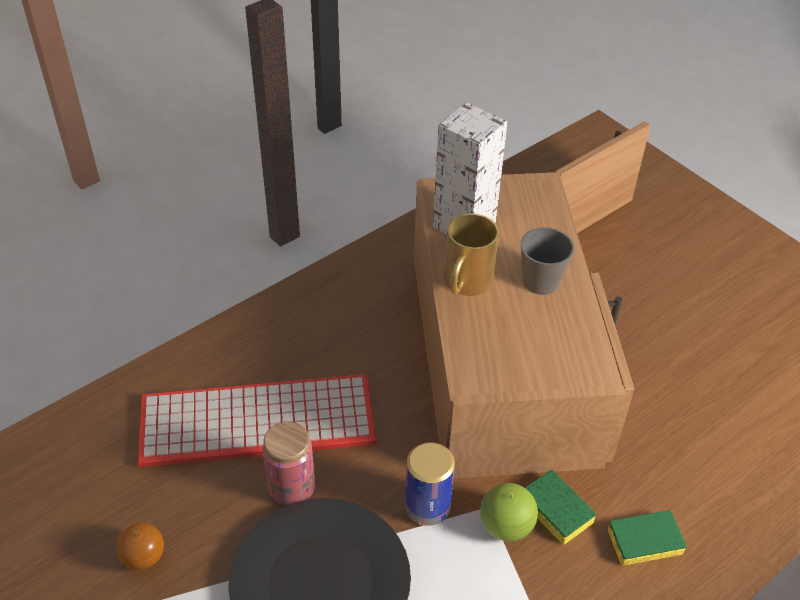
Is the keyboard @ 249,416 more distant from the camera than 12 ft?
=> No
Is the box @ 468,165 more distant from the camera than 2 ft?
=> Yes
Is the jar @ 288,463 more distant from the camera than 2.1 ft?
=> Yes
